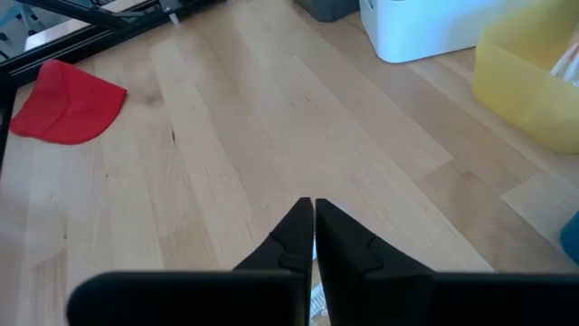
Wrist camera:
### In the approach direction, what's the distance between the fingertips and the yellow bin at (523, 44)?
22.7 cm

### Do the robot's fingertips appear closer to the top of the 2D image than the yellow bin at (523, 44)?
no

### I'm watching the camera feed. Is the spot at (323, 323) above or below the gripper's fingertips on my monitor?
below

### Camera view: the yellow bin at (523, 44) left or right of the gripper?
right

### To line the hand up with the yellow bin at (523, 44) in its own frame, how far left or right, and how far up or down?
right: 23.1 cm, up: 6.3 cm

